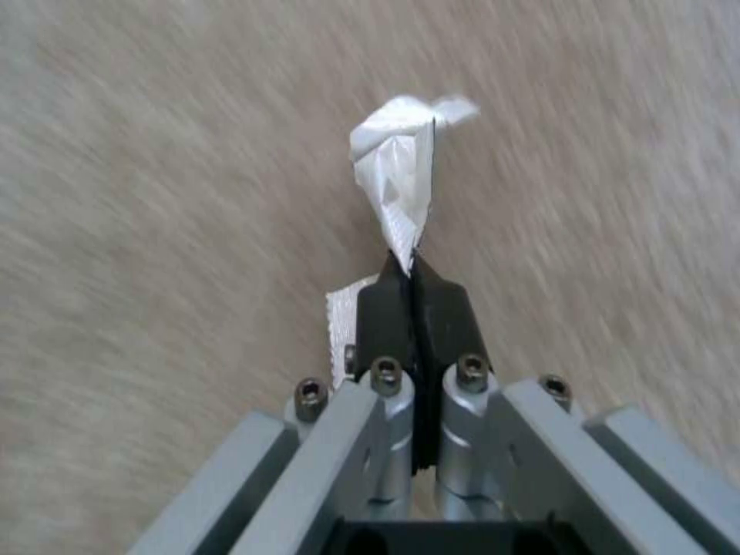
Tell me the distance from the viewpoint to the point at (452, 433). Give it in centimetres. About 9.6 centimetres.
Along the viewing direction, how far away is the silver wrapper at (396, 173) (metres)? 0.130 metres, roughly.
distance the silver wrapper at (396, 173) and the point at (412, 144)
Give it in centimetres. approx 0.9 centimetres
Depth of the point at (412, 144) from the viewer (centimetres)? Around 12.9 centimetres.
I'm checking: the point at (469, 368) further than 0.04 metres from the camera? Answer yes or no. yes
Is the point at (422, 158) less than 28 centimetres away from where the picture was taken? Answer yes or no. yes
